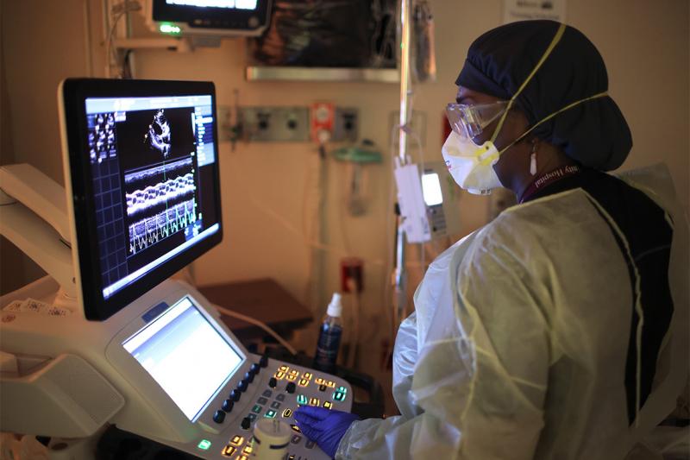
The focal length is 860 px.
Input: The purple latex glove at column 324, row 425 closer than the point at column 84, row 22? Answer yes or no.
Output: Yes
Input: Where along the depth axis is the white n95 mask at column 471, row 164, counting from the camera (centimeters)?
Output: 130.4 cm
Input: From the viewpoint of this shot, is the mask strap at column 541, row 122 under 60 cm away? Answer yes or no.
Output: No
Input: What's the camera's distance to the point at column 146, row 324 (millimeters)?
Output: 1276 mm
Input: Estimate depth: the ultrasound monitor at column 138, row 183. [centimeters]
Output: 122.8 cm
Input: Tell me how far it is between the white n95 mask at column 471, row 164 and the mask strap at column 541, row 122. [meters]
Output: 0.140 m
